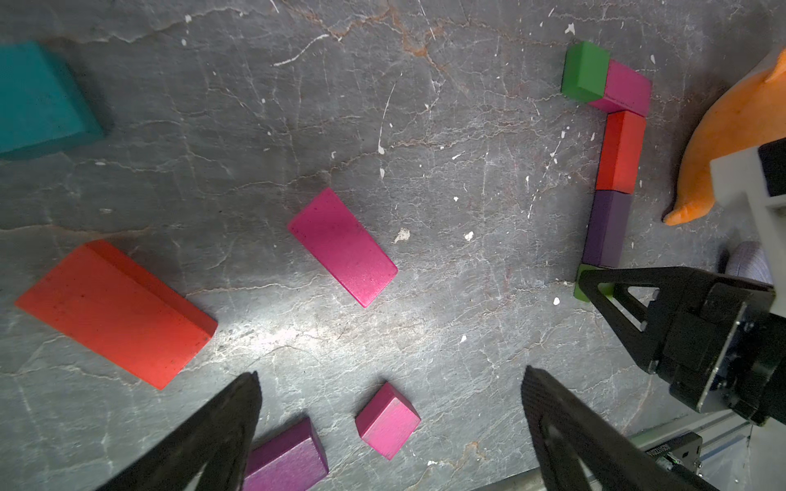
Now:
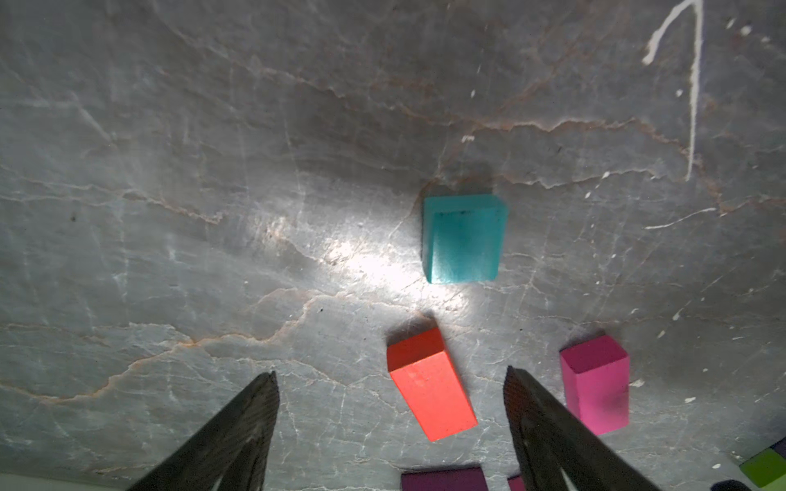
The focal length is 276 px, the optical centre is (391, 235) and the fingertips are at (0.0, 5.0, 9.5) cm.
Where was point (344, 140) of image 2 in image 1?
out of view
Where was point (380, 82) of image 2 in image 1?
out of view
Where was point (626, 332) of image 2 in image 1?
[345, 181]
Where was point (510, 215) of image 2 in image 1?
[103, 78]
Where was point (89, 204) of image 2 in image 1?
out of view
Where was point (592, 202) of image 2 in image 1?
[194, 48]
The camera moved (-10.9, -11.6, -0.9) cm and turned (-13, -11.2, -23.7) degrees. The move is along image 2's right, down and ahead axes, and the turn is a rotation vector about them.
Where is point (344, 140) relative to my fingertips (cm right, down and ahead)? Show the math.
Same point in image 1: out of view, so can't triangulate
Estimated depth ≈ 10.1 cm
Right of the camera ≈ -1.7 cm
Down from the camera ≈ -3.3 cm
From the fingertips = (right, down, depth) - fingertips = (-1.7, -3.3, 10.1) - (0.0, 5.0, 9.5) = (-1.7, -8.3, 0.6) cm
Between the fingers? no
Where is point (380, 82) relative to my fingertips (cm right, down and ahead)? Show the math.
Same point in image 1: out of view, so can't triangulate
Estimated depth ≈ 9.4 cm
Right of the camera ≈ -0.4 cm
Down from the camera ≈ -4.9 cm
From the fingertips = (right, down, depth) - fingertips = (-0.4, -4.9, 9.4) - (0.0, 5.0, 9.5) = (-0.4, -9.9, -0.1) cm
Between the fingers? no
